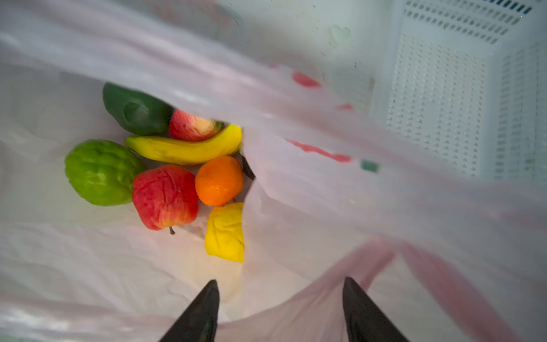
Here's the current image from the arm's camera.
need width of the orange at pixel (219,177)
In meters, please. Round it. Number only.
0.05
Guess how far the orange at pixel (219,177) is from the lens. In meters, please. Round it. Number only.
0.21
